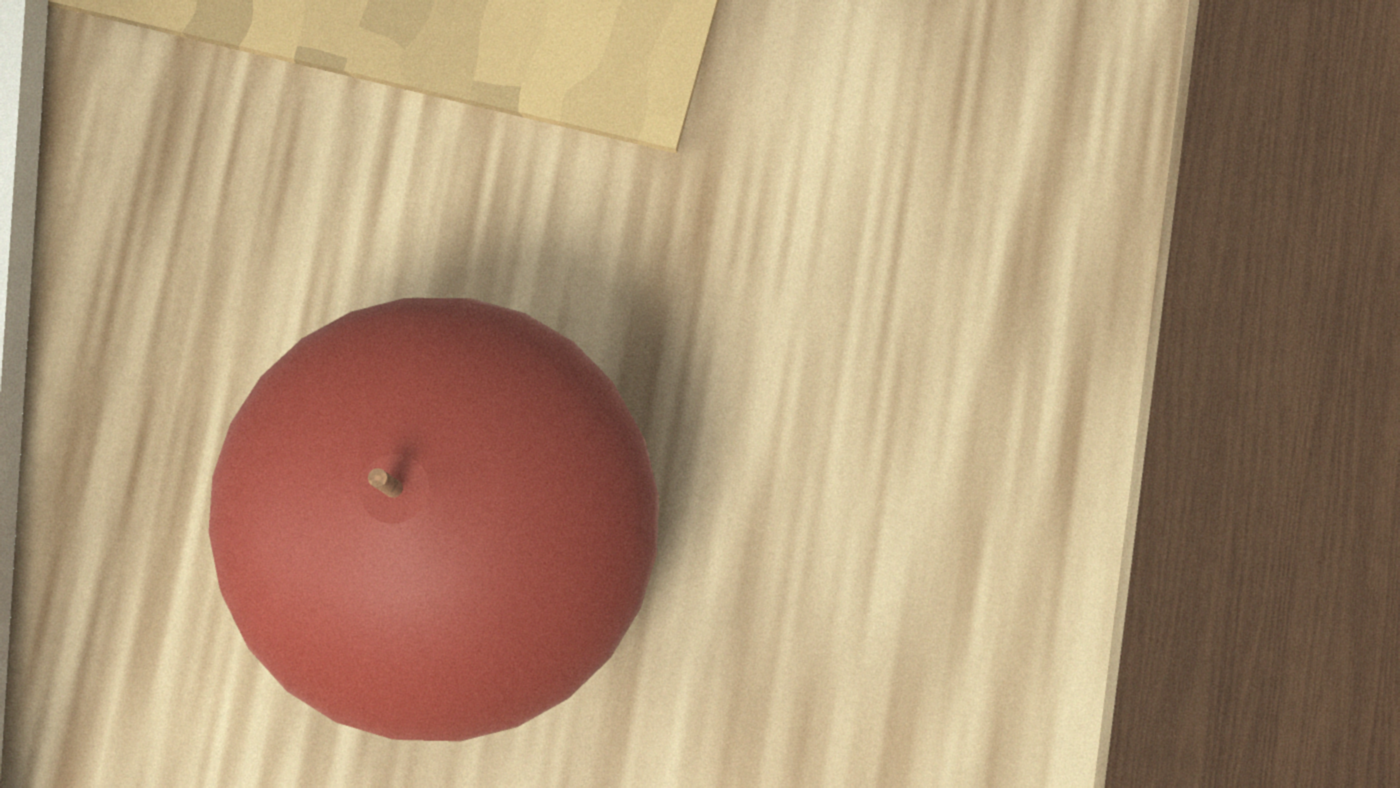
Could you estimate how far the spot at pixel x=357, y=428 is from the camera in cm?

Somewhere near 27.1cm.

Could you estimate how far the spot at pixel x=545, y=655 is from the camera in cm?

Somewhere near 27.8cm.

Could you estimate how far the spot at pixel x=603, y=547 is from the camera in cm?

Somewhere near 27.8cm.

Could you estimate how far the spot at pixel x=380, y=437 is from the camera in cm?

Somewhere near 27.0cm.

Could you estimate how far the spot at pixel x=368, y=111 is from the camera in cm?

Somewhere near 34.5cm.

